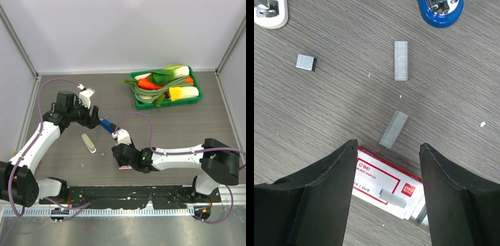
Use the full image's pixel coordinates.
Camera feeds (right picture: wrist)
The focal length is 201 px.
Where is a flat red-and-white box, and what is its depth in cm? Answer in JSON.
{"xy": [386, 179], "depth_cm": 17.7}
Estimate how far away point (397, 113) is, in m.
0.18
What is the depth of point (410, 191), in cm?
17.8
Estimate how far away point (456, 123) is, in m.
0.18
